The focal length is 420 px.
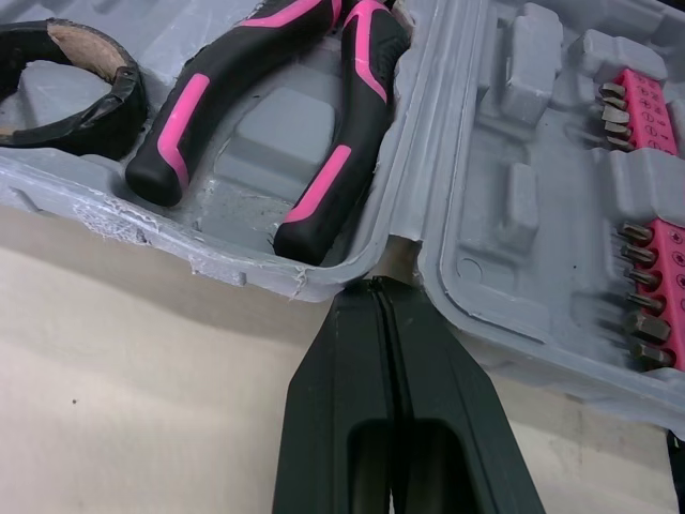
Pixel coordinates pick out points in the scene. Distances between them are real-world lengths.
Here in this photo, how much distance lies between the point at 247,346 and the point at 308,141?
56 mm

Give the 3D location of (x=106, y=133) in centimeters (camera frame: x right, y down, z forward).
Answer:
(-5.5, -2.9, 9.9)

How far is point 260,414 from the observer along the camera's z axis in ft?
0.292

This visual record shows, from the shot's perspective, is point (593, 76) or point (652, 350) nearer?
point (652, 350)

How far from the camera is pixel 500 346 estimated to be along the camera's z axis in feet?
0.288

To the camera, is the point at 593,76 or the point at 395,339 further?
the point at 593,76

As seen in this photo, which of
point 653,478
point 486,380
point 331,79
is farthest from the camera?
point 331,79

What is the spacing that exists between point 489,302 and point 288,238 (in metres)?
0.047

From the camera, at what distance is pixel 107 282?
0.094m

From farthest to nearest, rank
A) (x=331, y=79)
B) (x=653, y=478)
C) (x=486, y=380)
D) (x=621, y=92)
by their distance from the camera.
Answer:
(x=621, y=92), (x=331, y=79), (x=653, y=478), (x=486, y=380)

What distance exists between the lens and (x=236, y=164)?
4.18 inches

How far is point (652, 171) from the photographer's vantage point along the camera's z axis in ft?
0.416

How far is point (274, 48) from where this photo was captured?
0.120 m

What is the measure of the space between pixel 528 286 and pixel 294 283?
0.062 meters

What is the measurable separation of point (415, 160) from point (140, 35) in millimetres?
86

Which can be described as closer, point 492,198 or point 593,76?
point 492,198

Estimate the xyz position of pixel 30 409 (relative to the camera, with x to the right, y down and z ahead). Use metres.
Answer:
(-0.060, 0.030, 0.082)

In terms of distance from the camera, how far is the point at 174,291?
0.314ft

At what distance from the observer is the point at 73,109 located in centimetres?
10.3

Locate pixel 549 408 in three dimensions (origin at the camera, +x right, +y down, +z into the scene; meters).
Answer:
(0.050, 0.036, 0.100)

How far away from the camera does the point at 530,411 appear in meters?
0.099
